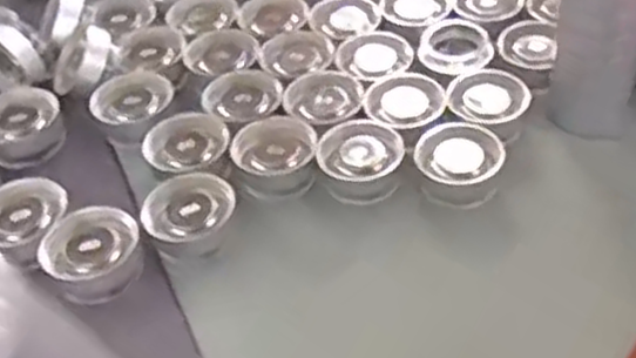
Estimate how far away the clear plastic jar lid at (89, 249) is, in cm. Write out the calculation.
Edge pixels: (36, 255), (142, 255)
True span ≈ 7.4 cm
Span in the image = 142 - 36 = 106 px
Focal length ≈ 910 px
Distance from the camera = focal length × true span / span in the image = 910 × 7.4 / 106 = 63.5 cm
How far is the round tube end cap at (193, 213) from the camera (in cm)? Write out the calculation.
Edge pixels: (141, 208), (235, 208)
True span ≈ 7.0 cm
Span in the image = 235 - 141 = 94 px
Distance from the camera = focal length × true span / span in the image = 910 × 7.0 / 94 = 67.8 cm
